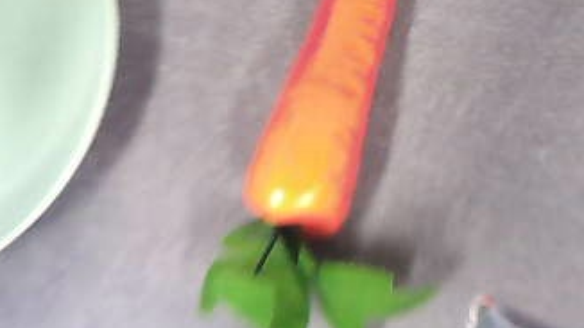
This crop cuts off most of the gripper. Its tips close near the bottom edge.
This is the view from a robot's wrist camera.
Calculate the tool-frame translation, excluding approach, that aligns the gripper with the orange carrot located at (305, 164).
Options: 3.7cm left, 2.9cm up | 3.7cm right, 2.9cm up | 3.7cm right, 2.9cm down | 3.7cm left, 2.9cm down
3.7cm right, 2.9cm down

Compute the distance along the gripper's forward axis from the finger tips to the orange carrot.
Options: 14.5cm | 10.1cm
14.5cm

